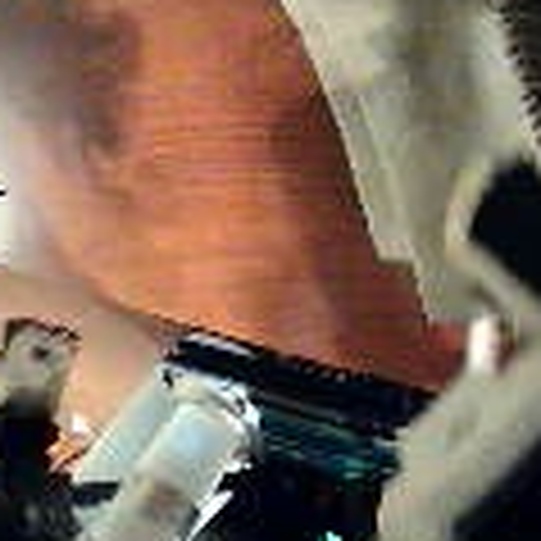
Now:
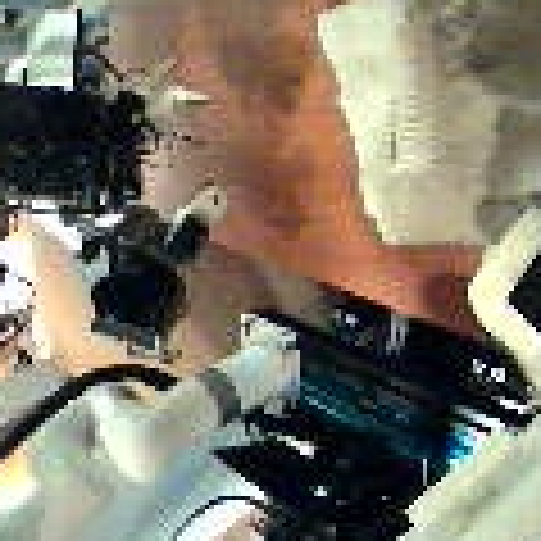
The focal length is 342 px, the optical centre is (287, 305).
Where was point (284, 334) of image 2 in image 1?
[225, 387]
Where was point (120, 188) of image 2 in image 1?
moved
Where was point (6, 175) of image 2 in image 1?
moved
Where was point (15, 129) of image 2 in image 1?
moved
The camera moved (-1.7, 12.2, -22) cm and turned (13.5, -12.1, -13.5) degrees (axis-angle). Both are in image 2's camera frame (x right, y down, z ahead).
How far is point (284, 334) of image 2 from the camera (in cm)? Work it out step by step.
Match in image 1: (225, 387)
Lens distortion: small
Without the rotation = (225, 387) rotated by (-13.5, 12.1, 13.5) degrees = (267, 466)
Parallax in y = 466 − 334 = 132 px
Pixels from centre = 466 − 305 = 161 px
Depth = (focal length × move down − pixels from centre × move ahead) ÷ parallax = (342 × 12.2 − 161 × (-22)) ÷ 132 = (4172.4 − (-3542)) ÷ 132 = 7714.4 ÷ 132 = 58.4 cm
